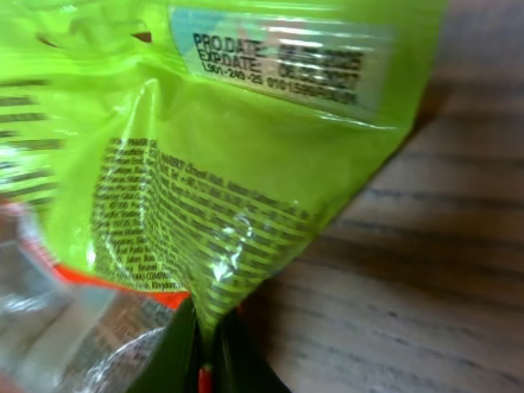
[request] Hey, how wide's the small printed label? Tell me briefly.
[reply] Just about 2 cm.
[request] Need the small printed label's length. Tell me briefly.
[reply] 6 cm.
